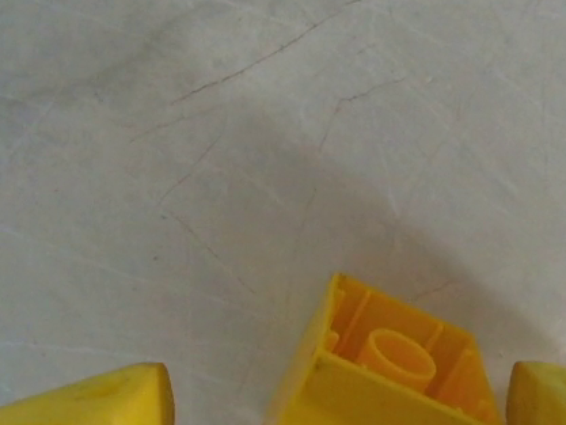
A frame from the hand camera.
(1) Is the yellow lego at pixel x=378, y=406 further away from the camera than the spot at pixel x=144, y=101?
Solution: no
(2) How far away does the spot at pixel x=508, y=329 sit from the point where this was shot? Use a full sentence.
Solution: The distance between the lens and the spot at pixel x=508, y=329 is 105 mm.
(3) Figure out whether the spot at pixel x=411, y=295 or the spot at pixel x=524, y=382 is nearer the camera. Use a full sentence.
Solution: Between the spot at pixel x=524, y=382 and the spot at pixel x=411, y=295, the one more in the foreground is the spot at pixel x=524, y=382.
